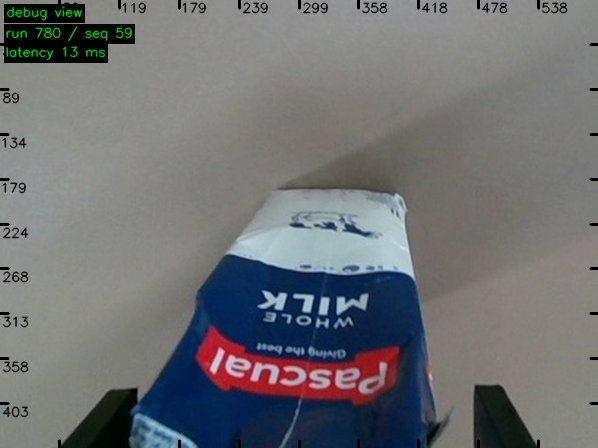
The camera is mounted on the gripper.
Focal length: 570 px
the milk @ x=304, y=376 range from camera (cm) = 15
